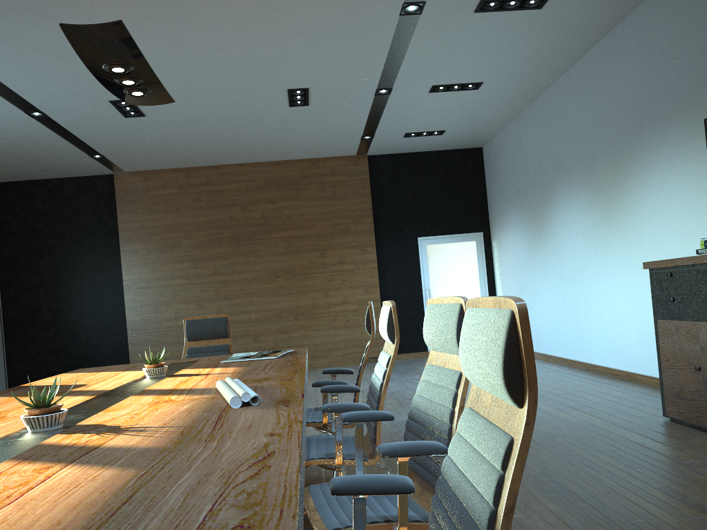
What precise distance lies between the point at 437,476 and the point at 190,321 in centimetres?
365

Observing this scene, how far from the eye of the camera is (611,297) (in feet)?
22.7

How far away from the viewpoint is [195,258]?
35.0 feet

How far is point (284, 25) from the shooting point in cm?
563

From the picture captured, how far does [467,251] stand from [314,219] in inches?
112

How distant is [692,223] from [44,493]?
555cm

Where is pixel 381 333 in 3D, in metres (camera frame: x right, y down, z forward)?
(0.15, 0.21, 3.18)

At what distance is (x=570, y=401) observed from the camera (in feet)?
18.9

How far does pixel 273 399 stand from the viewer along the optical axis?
2.30m

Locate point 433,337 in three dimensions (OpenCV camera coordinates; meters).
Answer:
(0.30, 0.17, 2.33)

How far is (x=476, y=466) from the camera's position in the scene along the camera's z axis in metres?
1.25

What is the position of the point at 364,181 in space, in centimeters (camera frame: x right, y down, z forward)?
(20, -199, 1090)

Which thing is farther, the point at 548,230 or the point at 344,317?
the point at 344,317

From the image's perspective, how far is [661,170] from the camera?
5.75 m

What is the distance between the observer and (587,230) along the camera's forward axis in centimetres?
733

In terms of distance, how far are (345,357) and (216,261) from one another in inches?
111

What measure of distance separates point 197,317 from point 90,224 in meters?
6.40

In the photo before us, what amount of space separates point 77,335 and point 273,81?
6.14m

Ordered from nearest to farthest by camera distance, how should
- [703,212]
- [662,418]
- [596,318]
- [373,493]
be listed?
[373,493] → [662,418] → [703,212] → [596,318]

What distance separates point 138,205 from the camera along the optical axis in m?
10.6

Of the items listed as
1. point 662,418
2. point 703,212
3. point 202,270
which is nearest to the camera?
point 662,418

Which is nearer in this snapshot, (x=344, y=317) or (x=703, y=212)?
(x=703, y=212)

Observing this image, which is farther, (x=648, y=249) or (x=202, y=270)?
(x=202, y=270)
